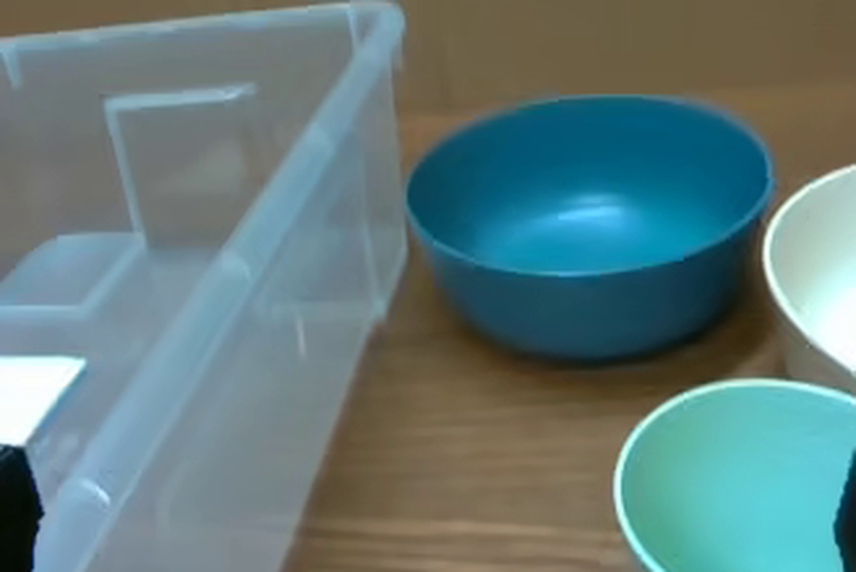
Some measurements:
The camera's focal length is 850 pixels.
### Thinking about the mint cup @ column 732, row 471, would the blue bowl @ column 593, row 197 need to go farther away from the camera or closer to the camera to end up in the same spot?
Closer

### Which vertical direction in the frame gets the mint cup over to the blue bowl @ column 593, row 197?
Up

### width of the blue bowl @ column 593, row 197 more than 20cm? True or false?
False

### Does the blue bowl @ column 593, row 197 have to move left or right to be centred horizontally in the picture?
Left

